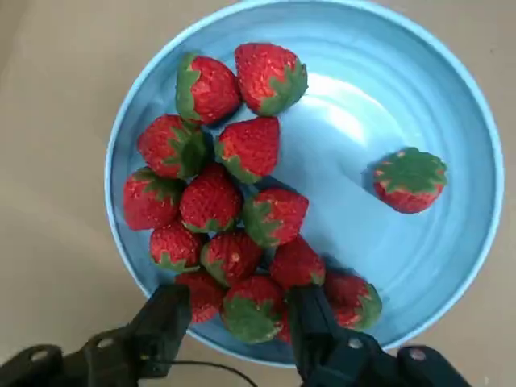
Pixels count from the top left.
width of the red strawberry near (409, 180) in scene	3.0 centimetres.
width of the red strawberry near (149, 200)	2.9 centimetres.
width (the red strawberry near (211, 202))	3.2 centimetres.
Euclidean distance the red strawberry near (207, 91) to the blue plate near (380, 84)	8.5 centimetres.
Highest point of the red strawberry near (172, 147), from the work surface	3.5 centimetres.
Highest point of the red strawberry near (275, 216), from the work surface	3.6 centimetres.
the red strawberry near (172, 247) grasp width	2.8 centimetres.
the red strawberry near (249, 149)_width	3.0 centimetres.
